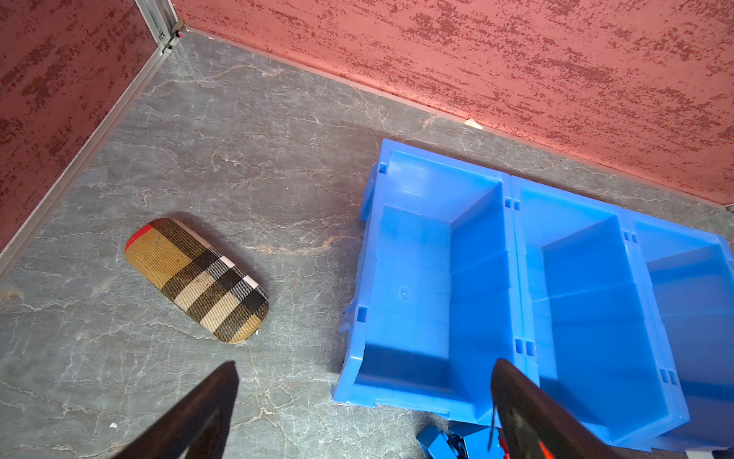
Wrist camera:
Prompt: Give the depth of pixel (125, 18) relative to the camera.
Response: 39 centimeters

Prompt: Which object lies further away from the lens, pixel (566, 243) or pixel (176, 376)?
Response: pixel (566, 243)

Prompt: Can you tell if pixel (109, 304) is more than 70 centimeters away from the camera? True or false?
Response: false

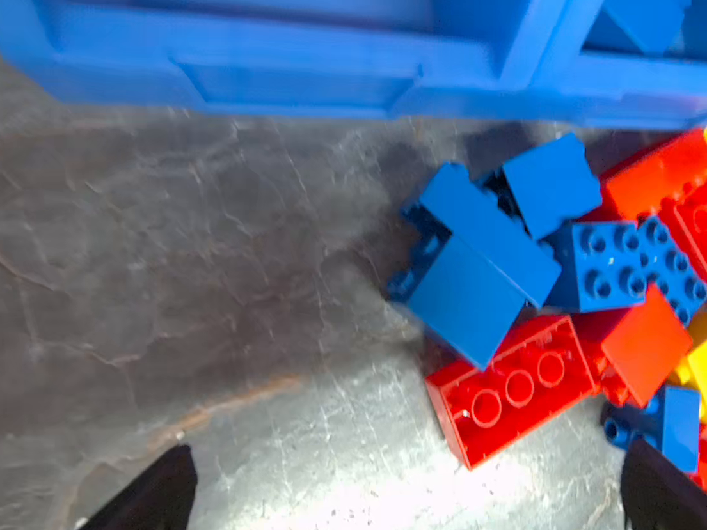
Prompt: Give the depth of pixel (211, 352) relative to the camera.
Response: 18 centimeters

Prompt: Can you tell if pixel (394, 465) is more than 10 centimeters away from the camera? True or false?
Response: true

